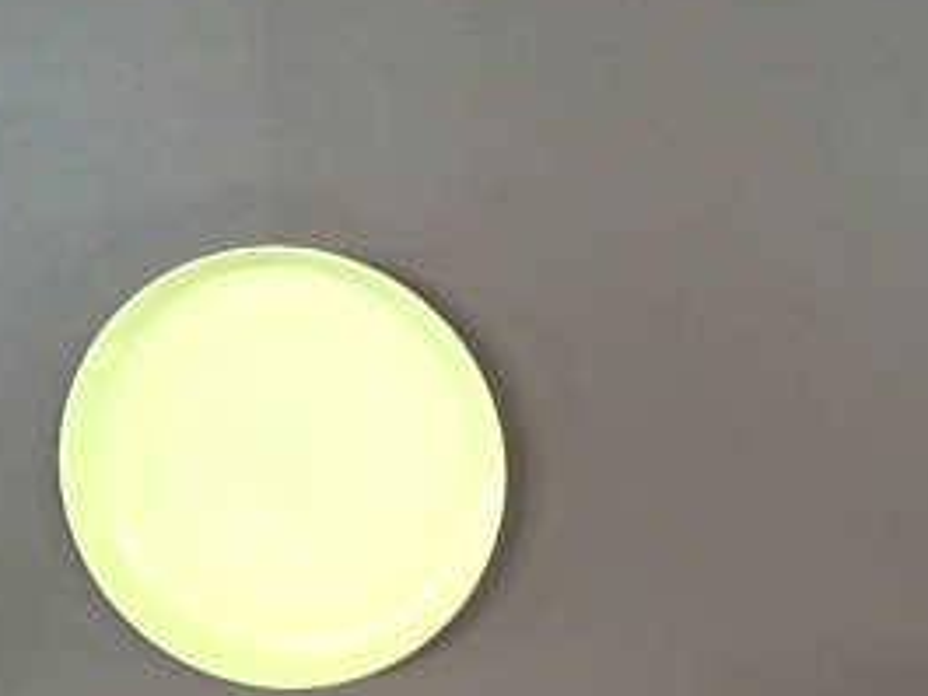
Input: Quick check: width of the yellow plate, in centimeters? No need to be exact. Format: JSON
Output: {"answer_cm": 18}
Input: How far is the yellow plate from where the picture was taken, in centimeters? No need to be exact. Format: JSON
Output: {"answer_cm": 56}
